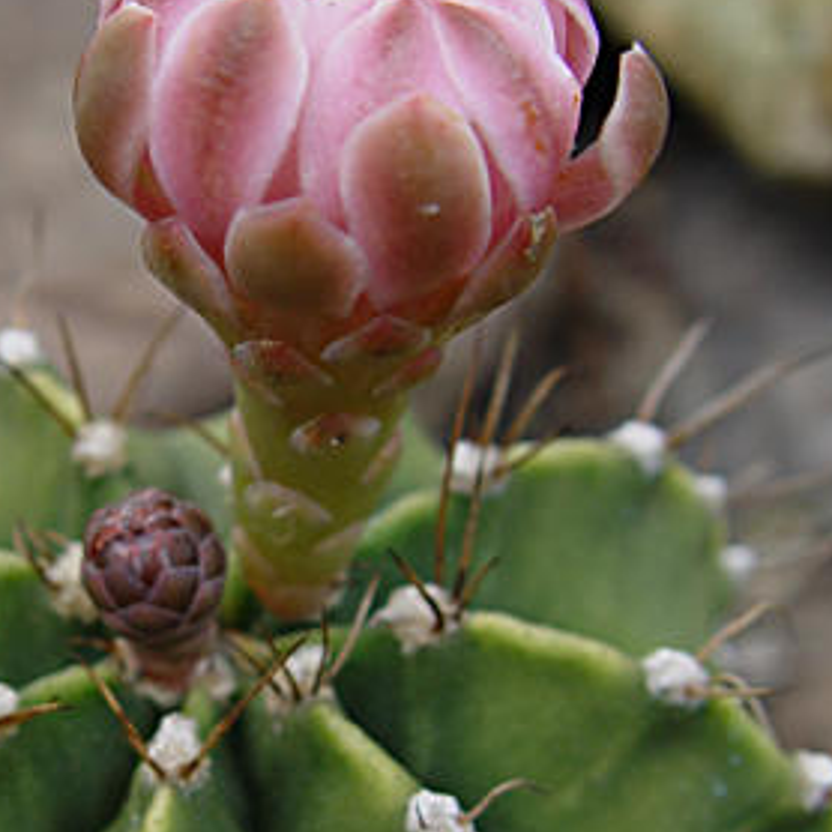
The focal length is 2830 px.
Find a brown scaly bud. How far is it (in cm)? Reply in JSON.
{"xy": [157, 585], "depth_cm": 14.2}
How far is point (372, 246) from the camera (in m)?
0.12
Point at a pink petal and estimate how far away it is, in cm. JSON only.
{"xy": [225, 109], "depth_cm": 11.9}
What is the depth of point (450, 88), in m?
0.12
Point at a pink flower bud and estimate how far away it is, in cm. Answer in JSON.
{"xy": [351, 94], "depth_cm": 11.9}
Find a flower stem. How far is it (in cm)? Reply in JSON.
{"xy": [309, 471], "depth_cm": 14.0}
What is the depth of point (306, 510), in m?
0.14
